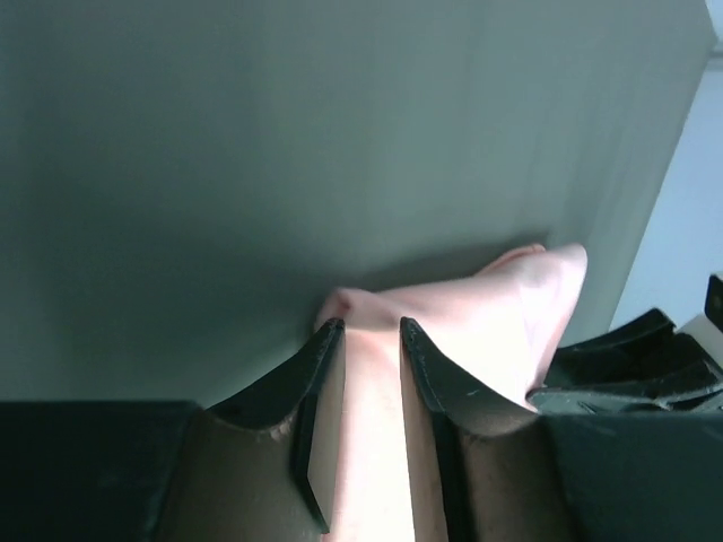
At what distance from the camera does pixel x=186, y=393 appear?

It's about 12.2 centimetres away.

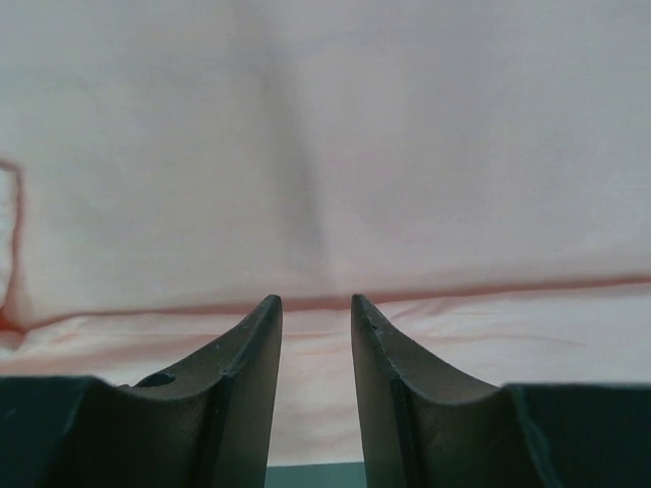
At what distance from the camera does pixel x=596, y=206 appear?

It's about 20.3 centimetres away.

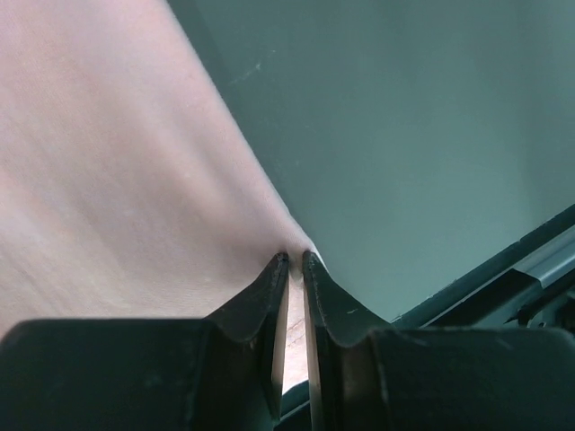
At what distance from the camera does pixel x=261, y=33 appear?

It's about 11.6 centimetres away.

